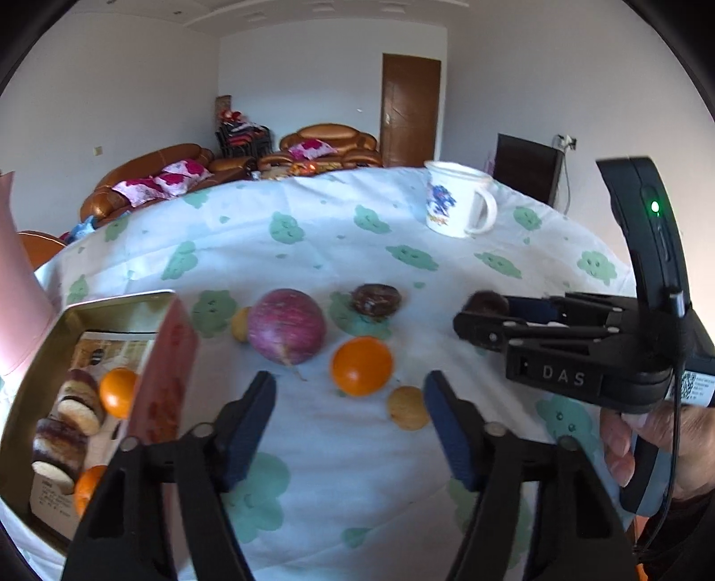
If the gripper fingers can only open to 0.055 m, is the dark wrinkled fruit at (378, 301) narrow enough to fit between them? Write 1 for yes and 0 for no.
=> 1
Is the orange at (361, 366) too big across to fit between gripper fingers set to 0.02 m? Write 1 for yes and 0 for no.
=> 1
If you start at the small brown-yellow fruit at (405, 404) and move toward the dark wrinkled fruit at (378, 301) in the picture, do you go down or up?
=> up
